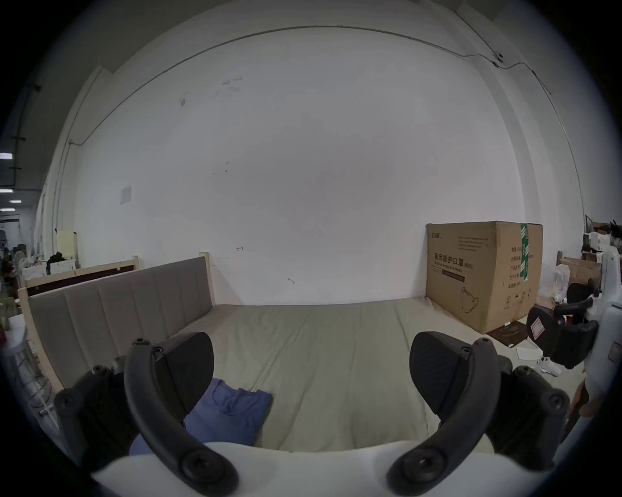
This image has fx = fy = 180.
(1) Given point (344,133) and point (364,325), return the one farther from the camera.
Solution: point (344,133)
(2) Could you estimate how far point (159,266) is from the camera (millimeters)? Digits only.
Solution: 714
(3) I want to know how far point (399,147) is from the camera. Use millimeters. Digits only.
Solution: 1034
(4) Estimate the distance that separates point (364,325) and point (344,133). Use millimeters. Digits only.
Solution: 1154
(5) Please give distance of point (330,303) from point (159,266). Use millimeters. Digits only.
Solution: 1021
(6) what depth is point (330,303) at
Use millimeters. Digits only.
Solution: 1155
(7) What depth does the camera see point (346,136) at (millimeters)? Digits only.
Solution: 1051
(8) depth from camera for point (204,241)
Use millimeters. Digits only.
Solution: 1166
